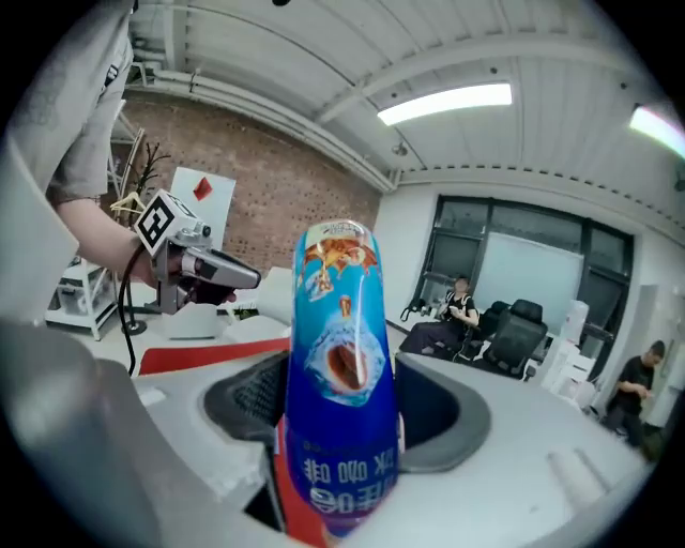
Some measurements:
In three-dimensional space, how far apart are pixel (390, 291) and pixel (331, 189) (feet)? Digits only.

6.9

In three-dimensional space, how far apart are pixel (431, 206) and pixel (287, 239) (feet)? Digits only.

8.1

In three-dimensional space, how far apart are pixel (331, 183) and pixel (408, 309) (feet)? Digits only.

8.3

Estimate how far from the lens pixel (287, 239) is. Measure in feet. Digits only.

7.4

